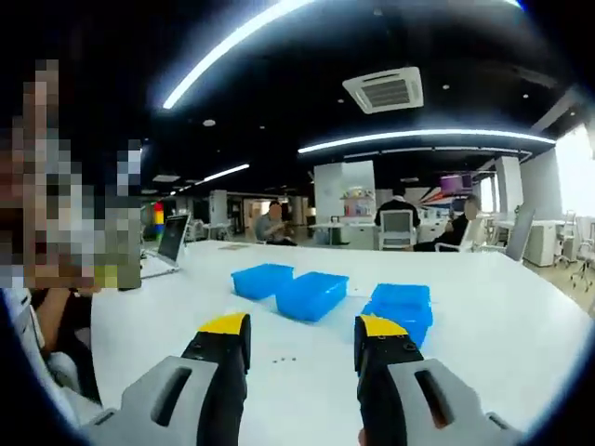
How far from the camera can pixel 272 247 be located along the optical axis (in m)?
1.359

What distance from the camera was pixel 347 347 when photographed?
281mm

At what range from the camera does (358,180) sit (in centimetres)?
400.8

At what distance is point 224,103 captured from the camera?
7.476ft

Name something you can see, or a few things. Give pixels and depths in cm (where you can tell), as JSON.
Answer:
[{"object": "ceiling air vent", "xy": [387, 89], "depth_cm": 179.3}, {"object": "open laptop", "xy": [175, 240], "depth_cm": 78.6}, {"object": "white worktop", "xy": [483, 334]}]

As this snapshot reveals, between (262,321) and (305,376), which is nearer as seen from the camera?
(305,376)

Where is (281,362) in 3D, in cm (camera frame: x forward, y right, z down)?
(24.9, -3.1, 21.2)

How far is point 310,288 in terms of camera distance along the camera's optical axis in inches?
20.47

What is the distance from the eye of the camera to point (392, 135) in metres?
3.155

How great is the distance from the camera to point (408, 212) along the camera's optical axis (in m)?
2.285

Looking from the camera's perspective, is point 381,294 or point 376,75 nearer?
point 381,294

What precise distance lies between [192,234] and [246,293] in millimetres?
5430

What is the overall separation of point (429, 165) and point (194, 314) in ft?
18.959

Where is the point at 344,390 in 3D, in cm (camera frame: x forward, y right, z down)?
(18.2, 5.5, 21.3)

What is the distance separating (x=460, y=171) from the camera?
3919 mm

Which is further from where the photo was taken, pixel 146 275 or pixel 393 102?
pixel 393 102

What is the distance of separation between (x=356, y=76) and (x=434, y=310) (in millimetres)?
2315

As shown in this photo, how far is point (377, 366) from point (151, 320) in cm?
48.2
